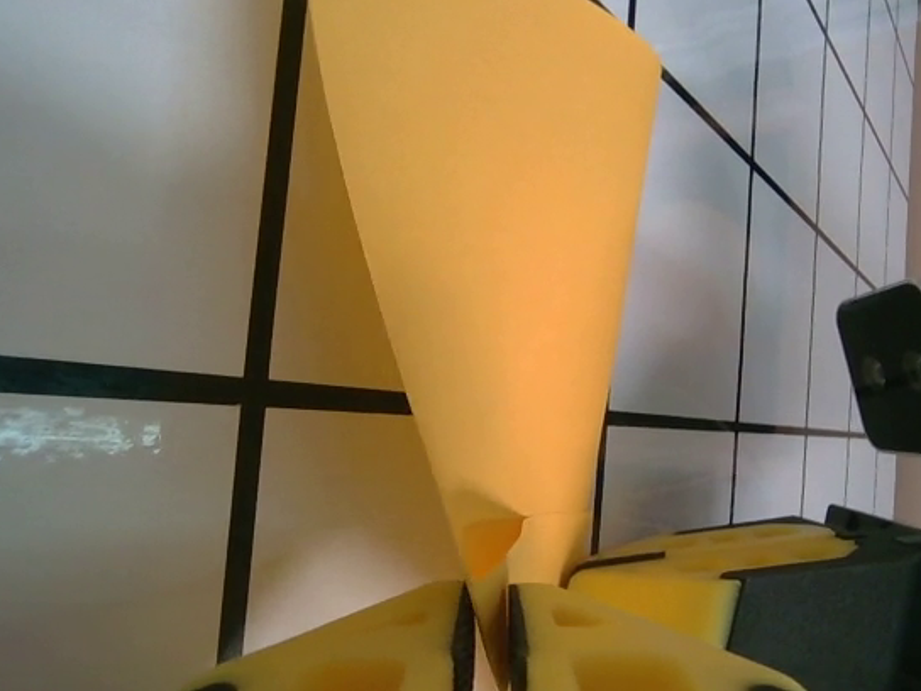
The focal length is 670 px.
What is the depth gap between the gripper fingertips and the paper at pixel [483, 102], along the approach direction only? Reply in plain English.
Estimated 6.3 cm.
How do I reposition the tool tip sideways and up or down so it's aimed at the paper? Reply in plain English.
Adjust 0.2 cm to the left and 6.2 cm up.
